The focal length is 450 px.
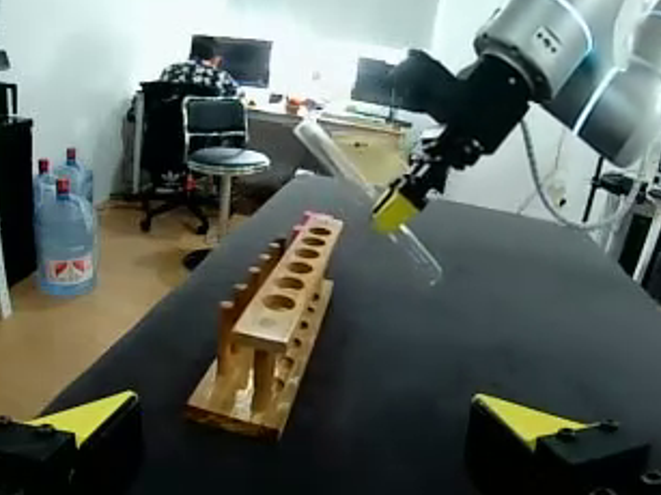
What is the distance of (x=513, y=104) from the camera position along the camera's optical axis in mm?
373

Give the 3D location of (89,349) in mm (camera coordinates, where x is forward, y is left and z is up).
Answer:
(1421, 849, -370)

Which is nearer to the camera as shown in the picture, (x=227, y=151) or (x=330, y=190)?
(x=330, y=190)

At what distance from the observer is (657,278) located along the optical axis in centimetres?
207.8

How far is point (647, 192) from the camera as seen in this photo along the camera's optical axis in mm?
2071

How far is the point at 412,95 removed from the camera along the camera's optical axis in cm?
39.3

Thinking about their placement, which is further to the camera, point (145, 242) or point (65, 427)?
point (145, 242)

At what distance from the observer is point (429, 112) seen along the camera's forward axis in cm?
39.5

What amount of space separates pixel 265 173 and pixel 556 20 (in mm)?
2665

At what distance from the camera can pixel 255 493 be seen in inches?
9.51

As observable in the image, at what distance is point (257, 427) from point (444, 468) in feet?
0.436

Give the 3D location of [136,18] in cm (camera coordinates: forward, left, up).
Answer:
(245.6, 122.9, 147.4)

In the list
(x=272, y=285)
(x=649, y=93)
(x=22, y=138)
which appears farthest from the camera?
(x=22, y=138)

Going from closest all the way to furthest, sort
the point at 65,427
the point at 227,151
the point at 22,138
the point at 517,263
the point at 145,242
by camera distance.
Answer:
the point at 65,427
the point at 517,263
the point at 22,138
the point at 227,151
the point at 145,242

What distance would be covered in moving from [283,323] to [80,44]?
254.4 centimetres

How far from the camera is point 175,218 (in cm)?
276.5

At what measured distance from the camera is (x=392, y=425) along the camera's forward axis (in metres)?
0.321

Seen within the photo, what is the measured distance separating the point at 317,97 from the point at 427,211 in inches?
90.83

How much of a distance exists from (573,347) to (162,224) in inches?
100.07

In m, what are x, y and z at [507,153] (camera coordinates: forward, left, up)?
(2.940, -1.231, 0.640)

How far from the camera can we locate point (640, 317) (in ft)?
1.842

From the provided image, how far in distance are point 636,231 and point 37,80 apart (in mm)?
3584

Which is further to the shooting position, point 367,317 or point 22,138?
point 22,138
